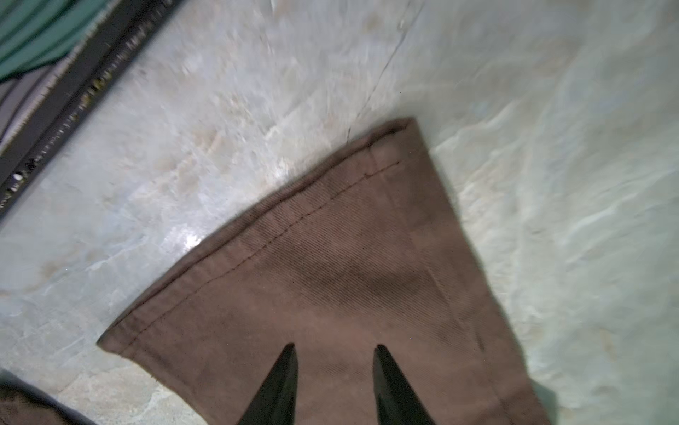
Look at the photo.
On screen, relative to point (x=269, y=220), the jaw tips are lower.
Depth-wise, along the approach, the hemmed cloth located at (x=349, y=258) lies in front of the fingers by 5 cm.
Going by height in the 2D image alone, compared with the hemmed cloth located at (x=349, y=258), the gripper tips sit lower.
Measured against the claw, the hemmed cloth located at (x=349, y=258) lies right.
